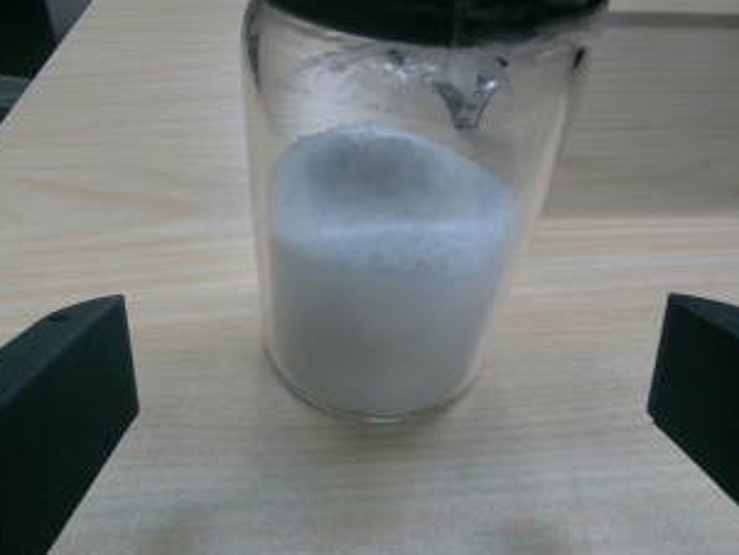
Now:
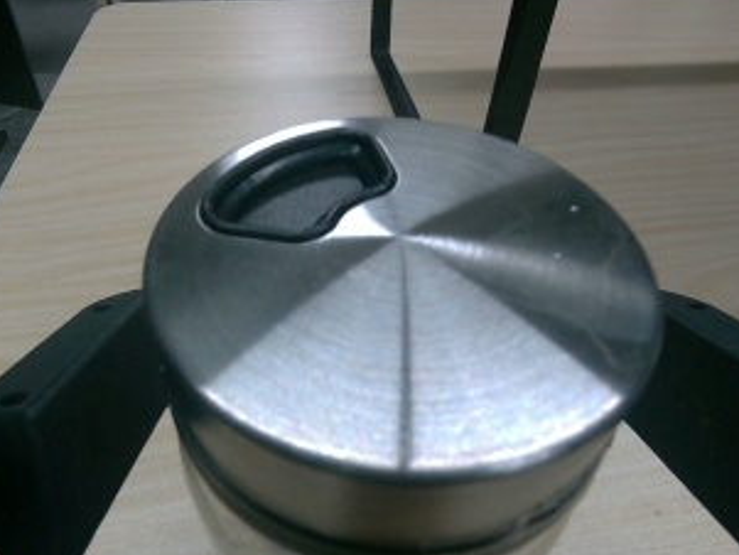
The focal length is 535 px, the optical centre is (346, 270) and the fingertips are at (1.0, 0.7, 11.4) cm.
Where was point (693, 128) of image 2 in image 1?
[702, 59]
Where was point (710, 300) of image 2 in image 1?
[707, 177]
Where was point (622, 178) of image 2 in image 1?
[630, 89]
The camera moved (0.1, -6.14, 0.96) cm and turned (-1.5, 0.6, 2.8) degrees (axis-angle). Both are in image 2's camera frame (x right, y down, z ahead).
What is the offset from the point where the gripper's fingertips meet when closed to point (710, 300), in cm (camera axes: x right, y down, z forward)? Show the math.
Same point in image 1: (707, 177)
Lens distortion: small
With the camera's turn undone = (707, 177) rotated by (1.5, -0.6, -2.8) degrees = (696, 146)
Shift in y = 146 − 300 = -154 px
Pixels from centre = 146 − 270 = -124 px
Depth = (focal length × move down − pixels from centre × move ahead) ÷ shift = (535 × (-6.14) − (-124) × 0.96) ÷ (-154) = (-3284.9 − (-119.04)) ÷ (-154) = -3165.86 ÷ (-154) = 20.6 cm
Right of the camera ≈ 14.2 cm
Down from the camera ≈ 1.2 cm
Offset = (right, down, depth) − fingertips = (14.2, 1.2, 20.6) − (1.0, 0.7, 11.4) = (13.2, 0.5, 9.2) cm
Between the fingers? no
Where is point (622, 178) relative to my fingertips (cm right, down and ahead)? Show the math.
Same point in image 1: (630, 89)
Lens distortion: small
With the camera's turn undone = (630, 89) rotated by (1.5, -0.6, -2.8) degrees = (616, 61)
Shift in y = 61 − 178 = -117 px
Pixels from centre = 61 − 270 = -209 px
Depth = (focal length × move down − pixels from centre × move ahead) ÷ shift = (535 × (-6.14) − (-209) × 0.96) ÷ (-117) = (-3284.9 − (-200.64)) ÷ (-117) = -3084.26 ÷ (-117) = 26.4 cm
Right of the camera ≈ 13.8 cm
Down from the camera ≈ -4.6 cm
Offset = (right, down, depth) − fingertips = (13.8, -4.6, 26.4) − (1.0, 0.7, 11.4) = (12.8, -5.3, 15.0) cm
Between the fingers? no
